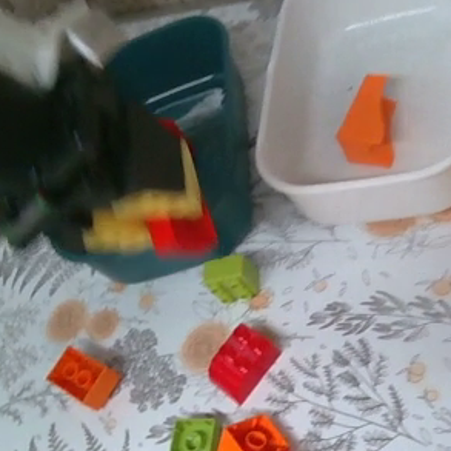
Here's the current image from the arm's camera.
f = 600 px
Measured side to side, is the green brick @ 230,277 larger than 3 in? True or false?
False
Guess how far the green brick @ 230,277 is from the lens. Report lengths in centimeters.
43.5
